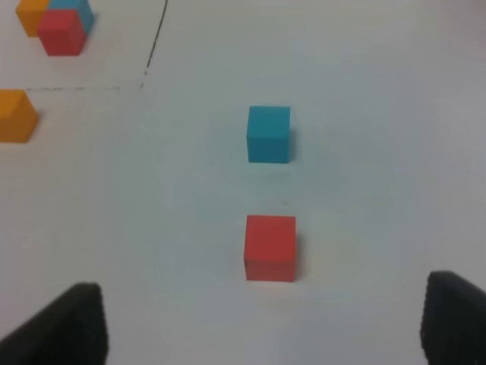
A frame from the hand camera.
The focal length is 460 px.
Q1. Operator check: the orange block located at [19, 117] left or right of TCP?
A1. left

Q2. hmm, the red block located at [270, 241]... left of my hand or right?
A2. right

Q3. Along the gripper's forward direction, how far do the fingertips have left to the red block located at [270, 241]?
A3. 0.217 m

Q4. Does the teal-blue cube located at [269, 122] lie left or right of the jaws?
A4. right

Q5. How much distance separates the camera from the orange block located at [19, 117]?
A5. 0.480 m

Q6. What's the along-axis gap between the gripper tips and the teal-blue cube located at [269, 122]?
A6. 0.329 m

